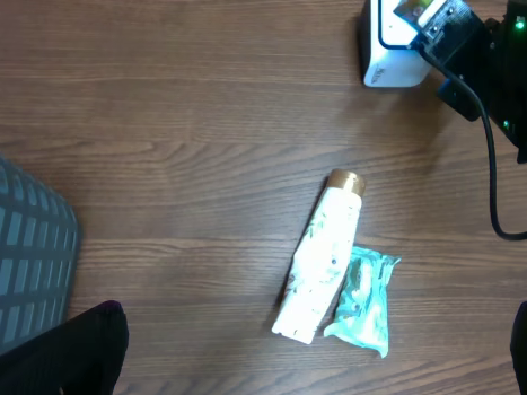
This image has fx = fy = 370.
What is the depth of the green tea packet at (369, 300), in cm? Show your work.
True span ≈ 11.4 cm
Edge pixels: (354, 345), (386, 255)
Span in the image = √((386 − 354)² + (345 − 255)²) = 96 px
Distance = focal length × true span / span in the image = 370 × 11.4 / 96 = 43.9 cm
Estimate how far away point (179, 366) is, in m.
0.420
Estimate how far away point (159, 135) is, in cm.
46.9
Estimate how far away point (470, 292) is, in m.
0.491
